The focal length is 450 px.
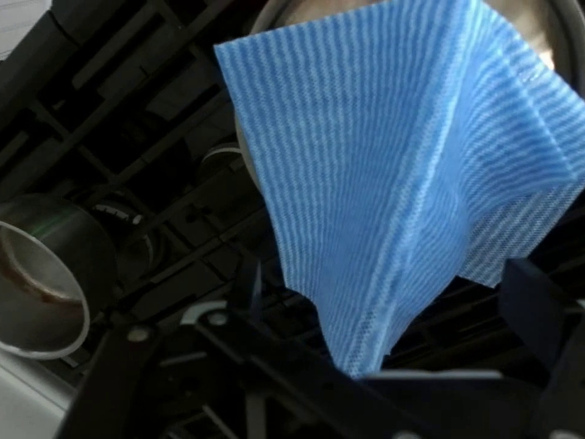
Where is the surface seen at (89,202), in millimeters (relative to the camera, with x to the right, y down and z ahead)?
(-198, -16, 438)

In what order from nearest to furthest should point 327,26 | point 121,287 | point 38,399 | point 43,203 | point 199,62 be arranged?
point 327,26 → point 199,62 → point 43,203 → point 121,287 → point 38,399

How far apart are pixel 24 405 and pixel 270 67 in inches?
24.99

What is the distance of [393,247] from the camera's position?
0.690 ft

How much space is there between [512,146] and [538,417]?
19.3 cm

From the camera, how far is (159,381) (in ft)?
0.34

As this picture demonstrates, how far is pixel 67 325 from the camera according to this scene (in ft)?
1.48

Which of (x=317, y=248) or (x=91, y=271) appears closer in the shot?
(x=317, y=248)

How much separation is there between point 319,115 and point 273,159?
0.136 ft

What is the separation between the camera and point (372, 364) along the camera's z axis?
0.23m

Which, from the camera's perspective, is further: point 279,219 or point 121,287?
point 121,287

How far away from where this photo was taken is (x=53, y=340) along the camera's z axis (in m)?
0.44

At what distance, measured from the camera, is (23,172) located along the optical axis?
0.44 m

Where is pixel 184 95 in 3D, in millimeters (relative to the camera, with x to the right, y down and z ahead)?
(-92, -106, 382)

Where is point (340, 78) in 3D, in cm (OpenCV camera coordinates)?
(2.5, -7.4, 23.6)

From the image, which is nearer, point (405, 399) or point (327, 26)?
point (405, 399)

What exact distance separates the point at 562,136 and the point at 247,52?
0.17 m

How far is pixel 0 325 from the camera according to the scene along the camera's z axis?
0.44 metres

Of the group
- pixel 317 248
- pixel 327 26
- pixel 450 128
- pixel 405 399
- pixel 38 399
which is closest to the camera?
pixel 405 399

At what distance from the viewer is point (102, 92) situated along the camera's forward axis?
0.39 metres

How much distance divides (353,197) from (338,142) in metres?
0.03

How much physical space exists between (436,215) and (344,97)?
3.10 inches

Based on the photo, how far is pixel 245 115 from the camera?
0.848ft
